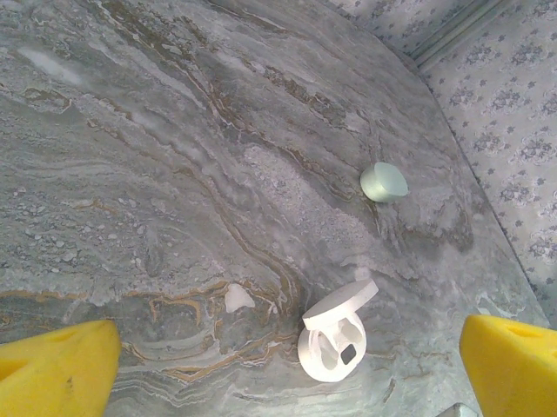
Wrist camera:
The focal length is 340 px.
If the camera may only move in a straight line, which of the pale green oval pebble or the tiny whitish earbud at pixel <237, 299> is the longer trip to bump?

the pale green oval pebble

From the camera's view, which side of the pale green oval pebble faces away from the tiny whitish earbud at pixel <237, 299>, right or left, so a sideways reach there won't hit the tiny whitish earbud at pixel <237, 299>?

right

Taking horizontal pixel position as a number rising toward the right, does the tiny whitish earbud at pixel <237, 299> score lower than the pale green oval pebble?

yes

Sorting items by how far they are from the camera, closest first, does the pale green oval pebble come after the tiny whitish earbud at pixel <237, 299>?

yes

